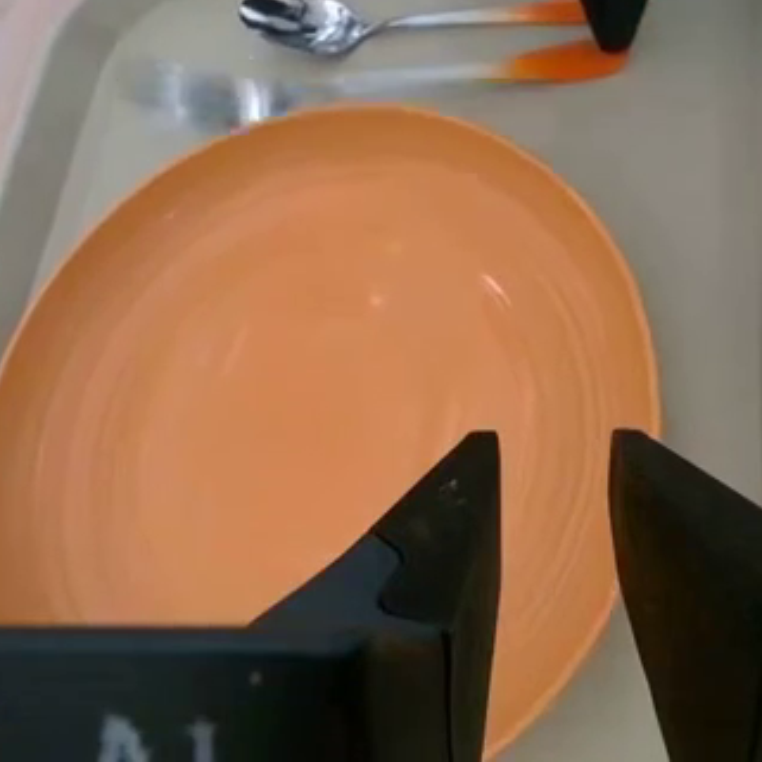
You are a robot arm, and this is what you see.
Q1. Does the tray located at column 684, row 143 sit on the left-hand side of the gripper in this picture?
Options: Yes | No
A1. No

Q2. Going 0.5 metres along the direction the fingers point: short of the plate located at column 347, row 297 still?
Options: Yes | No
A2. No

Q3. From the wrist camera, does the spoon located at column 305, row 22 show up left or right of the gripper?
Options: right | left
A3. left

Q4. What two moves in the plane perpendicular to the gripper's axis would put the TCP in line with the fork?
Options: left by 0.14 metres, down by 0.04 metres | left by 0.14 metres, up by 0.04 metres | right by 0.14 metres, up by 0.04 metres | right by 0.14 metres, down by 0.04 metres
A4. left by 0.14 metres, up by 0.04 metres

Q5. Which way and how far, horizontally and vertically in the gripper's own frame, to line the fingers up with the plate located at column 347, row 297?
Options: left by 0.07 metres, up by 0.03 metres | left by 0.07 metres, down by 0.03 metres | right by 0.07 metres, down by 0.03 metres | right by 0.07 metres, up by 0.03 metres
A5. left by 0.07 metres, down by 0.03 metres

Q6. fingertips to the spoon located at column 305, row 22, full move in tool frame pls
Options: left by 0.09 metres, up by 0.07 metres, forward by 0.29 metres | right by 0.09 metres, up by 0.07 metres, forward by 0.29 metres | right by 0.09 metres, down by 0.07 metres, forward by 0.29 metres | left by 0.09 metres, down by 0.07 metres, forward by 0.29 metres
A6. left by 0.09 metres, up by 0.07 metres, forward by 0.29 metres

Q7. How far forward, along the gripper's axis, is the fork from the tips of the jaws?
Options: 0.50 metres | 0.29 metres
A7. 0.29 metres

